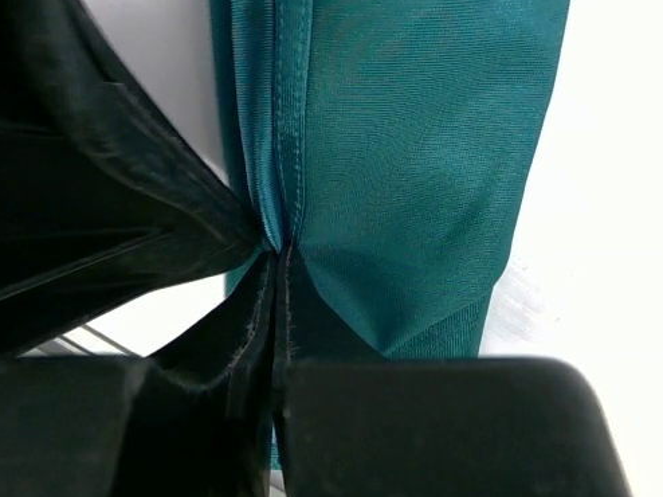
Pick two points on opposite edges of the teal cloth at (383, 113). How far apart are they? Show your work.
Actual size: about 8.8 cm
Opposite edges: (223, 113), (544, 113)
Apparent size = 544 - 223 = 321 px
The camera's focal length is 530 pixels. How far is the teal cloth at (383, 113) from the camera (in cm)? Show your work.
Depth = focal length * actual size / apparent size = 530 * 8.8 / 321 = 14.5 cm
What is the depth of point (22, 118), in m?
0.068
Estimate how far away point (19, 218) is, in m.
0.090
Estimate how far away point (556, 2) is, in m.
0.125
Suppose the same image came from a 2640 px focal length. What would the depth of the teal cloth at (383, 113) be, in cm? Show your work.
Depth = focal length * actual size / apparent size = 2640 * 8.8 / 321 = 72.4 cm
